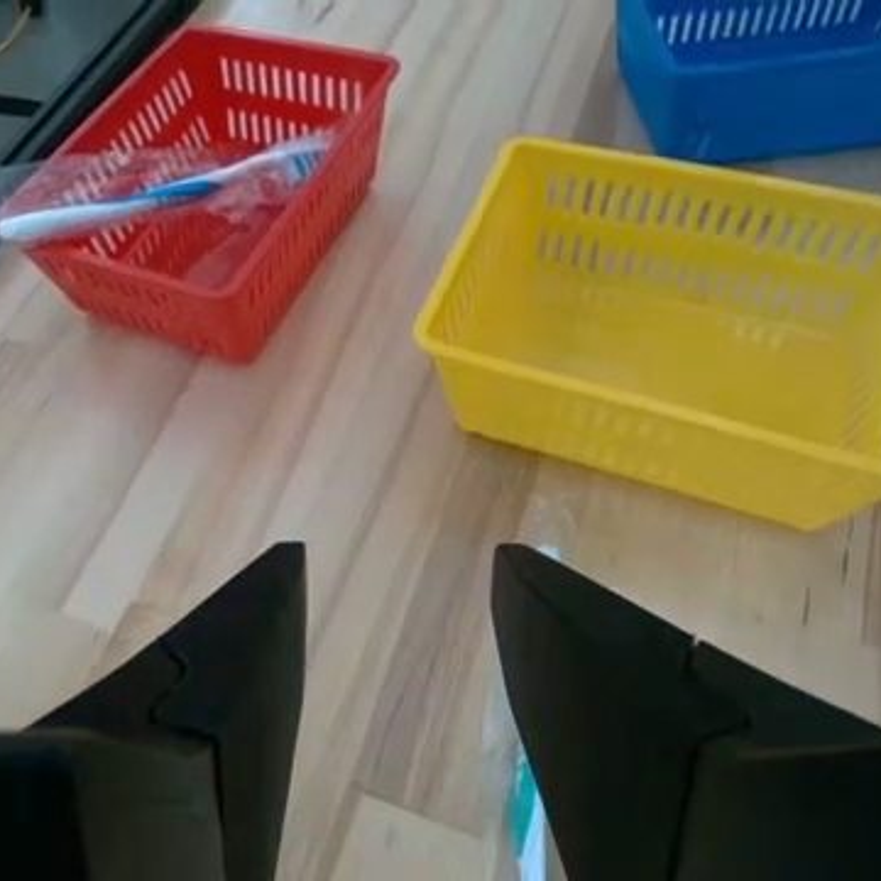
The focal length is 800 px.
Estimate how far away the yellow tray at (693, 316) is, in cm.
28.7
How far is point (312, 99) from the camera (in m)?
0.365
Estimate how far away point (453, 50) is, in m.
0.435
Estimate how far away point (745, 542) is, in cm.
26.0
